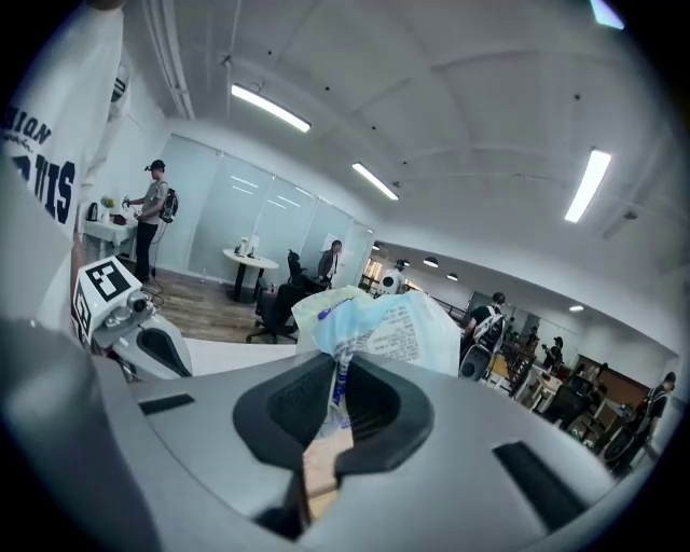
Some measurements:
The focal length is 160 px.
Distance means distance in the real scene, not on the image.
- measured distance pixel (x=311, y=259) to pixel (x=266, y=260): 110 cm
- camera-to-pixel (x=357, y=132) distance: 255 cm
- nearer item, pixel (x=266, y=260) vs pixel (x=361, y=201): pixel (x=266, y=260)
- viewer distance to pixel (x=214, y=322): 174 cm
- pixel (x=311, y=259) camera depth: 385 cm
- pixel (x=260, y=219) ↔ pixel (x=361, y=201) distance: 260 cm
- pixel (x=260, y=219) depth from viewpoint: 295 cm
